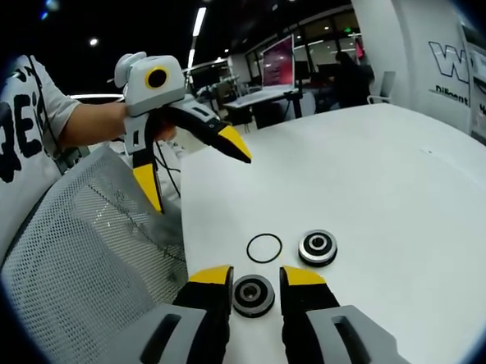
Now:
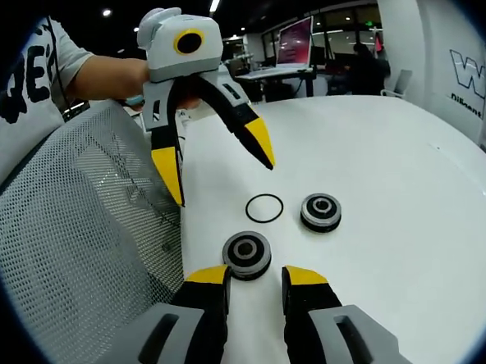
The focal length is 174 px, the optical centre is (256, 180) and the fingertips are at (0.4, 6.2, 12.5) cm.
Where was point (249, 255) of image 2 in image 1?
[254, 297]
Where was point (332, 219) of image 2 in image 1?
[328, 254]
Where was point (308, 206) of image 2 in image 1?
[305, 244]
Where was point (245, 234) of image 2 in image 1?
[249, 277]
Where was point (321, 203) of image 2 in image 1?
[317, 240]
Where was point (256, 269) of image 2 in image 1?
[261, 309]
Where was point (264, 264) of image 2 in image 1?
[268, 304]
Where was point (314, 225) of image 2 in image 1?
[312, 262]
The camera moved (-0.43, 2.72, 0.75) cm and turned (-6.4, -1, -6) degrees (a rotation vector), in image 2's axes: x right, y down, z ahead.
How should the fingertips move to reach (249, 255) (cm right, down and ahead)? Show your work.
Same point in image 1: (254, 297)
Lens distortion: too large to triangulate
Depth: about 13.4 cm
Right of the camera: about -0.5 cm
Down from the camera: about 6.2 cm
From the fingertips = (right, down, depth) - fingertips = (-0.5, 6.2, 13.4) - (0.4, 6.2, 12.5) = (-0.9, 0.0, 0.9) cm
Is that point where the fingertips would close? maybe
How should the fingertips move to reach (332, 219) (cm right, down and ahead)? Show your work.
Same point in image 1: (328, 254)
Lens distortion: too large to triangulate
Depth: about 15.1 cm
Right of the camera: about 7.2 cm
Down from the camera: about 3.7 cm
From the fingertips = (right, down, depth) - fingertips = (7.2, 3.7, 15.1) - (0.4, 6.2, 12.5) = (6.8, -2.5, 2.6) cm
Is that point where the fingertips would close? no
